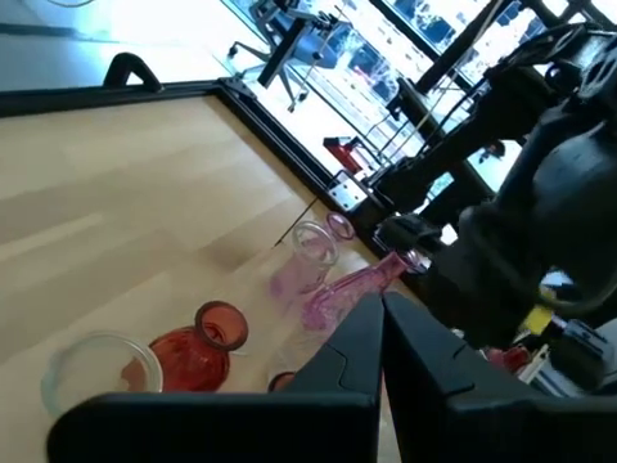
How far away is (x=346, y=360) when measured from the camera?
0.219 feet

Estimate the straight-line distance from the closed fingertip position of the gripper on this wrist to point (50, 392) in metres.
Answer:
0.143

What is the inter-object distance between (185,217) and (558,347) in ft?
1.424

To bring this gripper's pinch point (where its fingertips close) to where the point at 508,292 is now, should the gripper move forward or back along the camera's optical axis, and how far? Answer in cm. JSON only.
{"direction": "forward", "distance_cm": 13.1}

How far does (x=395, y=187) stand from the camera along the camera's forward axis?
2.230ft

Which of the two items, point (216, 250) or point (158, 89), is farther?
point (158, 89)

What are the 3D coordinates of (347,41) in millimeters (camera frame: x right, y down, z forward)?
(303, -1440, 3145)

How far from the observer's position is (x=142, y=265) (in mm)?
456

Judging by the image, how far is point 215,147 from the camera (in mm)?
675

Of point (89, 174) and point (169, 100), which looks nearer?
point (89, 174)

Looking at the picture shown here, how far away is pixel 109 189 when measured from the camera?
0.498 meters

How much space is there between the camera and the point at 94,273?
41.9cm

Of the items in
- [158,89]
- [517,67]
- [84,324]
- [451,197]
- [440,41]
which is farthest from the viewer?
[440,41]

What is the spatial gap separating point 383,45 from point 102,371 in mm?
3343

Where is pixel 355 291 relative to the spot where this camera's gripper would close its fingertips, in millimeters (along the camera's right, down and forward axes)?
(35, 47, 352)

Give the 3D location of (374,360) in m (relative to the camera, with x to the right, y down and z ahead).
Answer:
(0.011, 0.021, 0.067)

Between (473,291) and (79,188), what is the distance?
0.429 meters

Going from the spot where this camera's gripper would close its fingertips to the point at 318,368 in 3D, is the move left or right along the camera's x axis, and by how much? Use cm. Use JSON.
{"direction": "left", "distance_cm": 1.7}

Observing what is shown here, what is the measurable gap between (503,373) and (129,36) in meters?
2.756

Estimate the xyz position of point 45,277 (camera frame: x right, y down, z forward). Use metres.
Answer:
(-0.236, 0.041, 0.390)

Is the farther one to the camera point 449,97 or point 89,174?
point 449,97

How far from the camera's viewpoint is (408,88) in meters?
1.165

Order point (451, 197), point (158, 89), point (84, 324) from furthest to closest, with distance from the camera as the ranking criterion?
point (451, 197)
point (158, 89)
point (84, 324)

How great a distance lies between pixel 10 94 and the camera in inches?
19.03

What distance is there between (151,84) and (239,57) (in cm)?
262.8

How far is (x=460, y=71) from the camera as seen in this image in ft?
3.522

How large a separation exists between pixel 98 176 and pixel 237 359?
274mm
